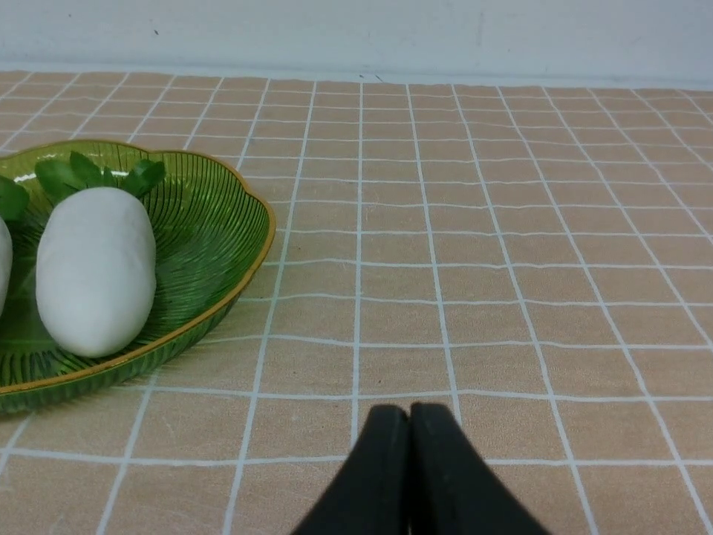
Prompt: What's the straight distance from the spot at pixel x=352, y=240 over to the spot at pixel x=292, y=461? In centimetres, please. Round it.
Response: 19 cm

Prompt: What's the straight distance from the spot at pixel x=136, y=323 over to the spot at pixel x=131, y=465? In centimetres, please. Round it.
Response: 8 cm

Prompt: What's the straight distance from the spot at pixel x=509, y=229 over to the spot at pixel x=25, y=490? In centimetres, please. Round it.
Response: 33 cm

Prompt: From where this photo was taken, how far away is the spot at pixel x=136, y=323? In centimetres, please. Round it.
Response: 34 cm

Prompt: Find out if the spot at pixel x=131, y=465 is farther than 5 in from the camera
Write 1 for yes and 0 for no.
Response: 1

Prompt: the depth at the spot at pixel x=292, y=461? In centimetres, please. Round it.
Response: 29 cm

